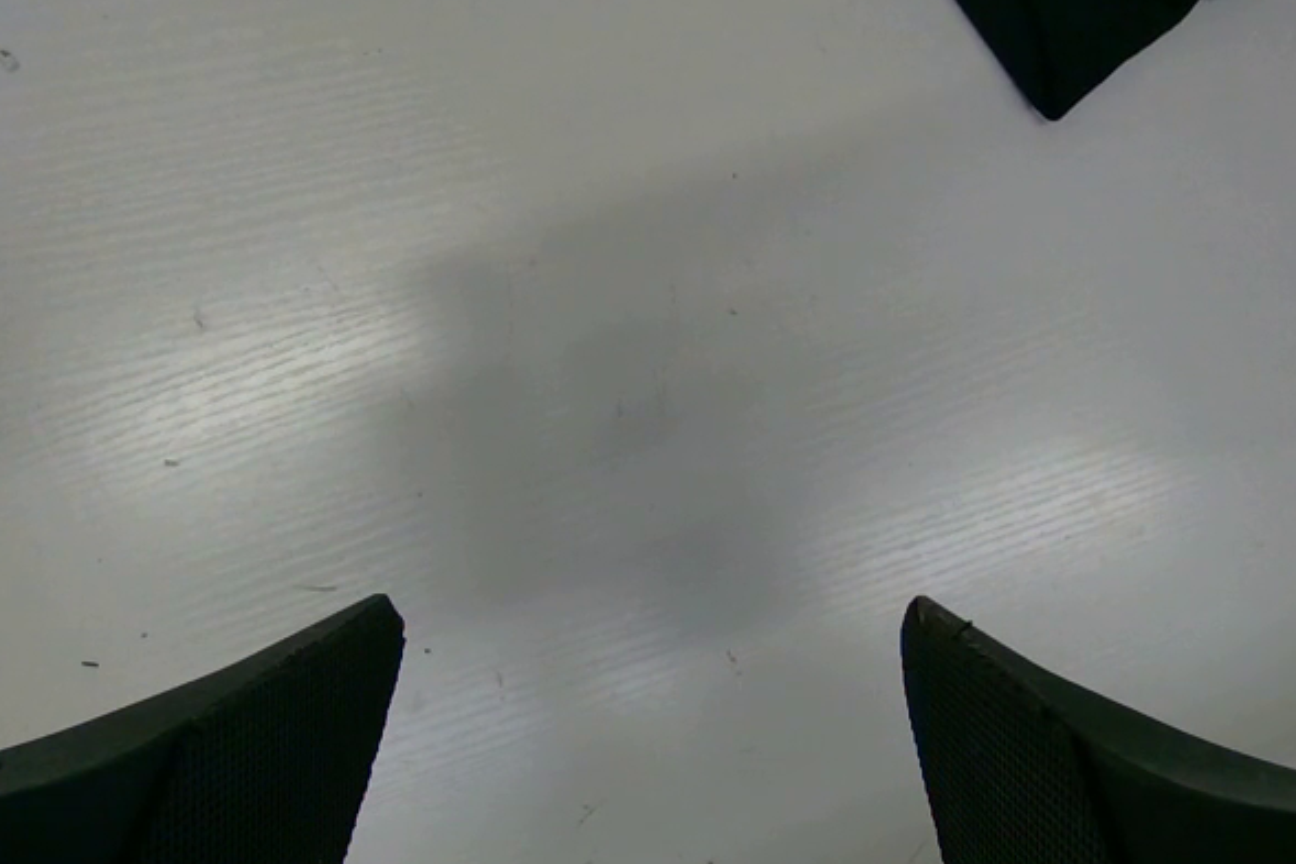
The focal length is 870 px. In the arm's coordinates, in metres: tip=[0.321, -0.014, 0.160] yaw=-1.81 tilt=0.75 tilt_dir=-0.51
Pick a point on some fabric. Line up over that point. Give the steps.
Fabric: pixel (1059, 34)
Where the gripper would land: (558, 491)
Offset right in the image ≈ 0.173 m
Offset up in the image ≈ 0.156 m
Image right, in the arm's axes = (cos(yaw), sin(yaw)) = (cos(-1.81), sin(-1.81)) = (-0.237, -0.972)
Image up, in the arm's axes = (-sin(yaw), cos(yaw)) = (0.972, -0.237)
Move = offset right × image right + offset up × image up = 0.173 × (-0.237, -0.972) + 0.156 × (0.972, -0.237) = (0.111, -0.205) m
Target = tip + move = (0.321, -0.014) + (0.111, -0.205) = (0.432, -0.219) m
Length of the move = √(0.111² + (-0.205)²) = 0.233 m
Lined up already (within 0.02 m)? 0.233 ≥ 0.02, so no
